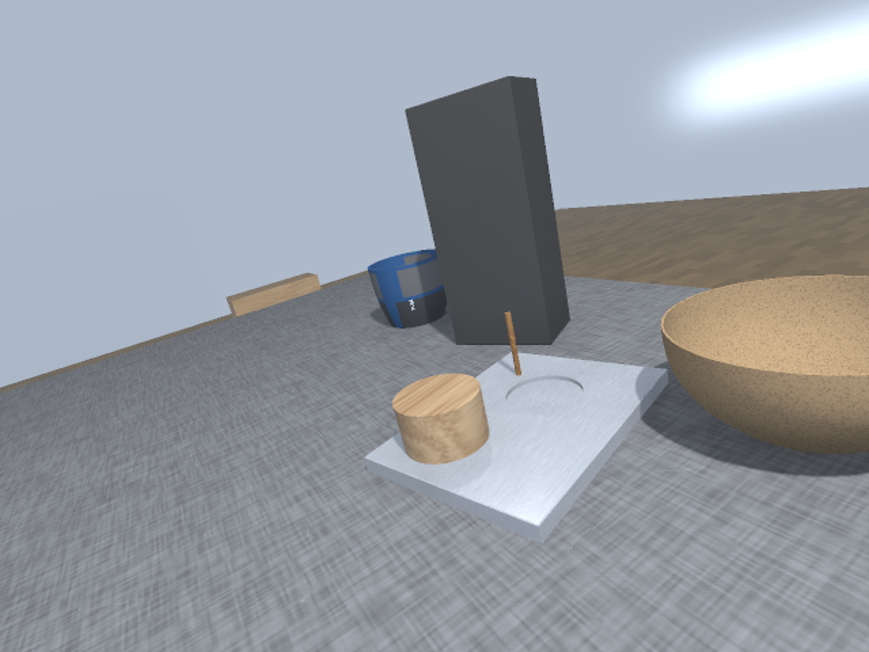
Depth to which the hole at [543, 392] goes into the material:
0.003 m
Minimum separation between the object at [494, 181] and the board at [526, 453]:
0.035 m
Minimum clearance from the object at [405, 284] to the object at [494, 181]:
0.056 m
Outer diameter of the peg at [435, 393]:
0.052 m
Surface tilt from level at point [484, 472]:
0 degrees
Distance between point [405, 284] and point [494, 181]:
0.175 m
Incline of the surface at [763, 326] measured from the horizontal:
64 degrees
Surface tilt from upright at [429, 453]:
0 degrees
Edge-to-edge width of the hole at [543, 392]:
0.050 m
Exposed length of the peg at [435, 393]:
0.030 m
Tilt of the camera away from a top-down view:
73 degrees
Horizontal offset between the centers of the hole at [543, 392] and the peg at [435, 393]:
0.073 m
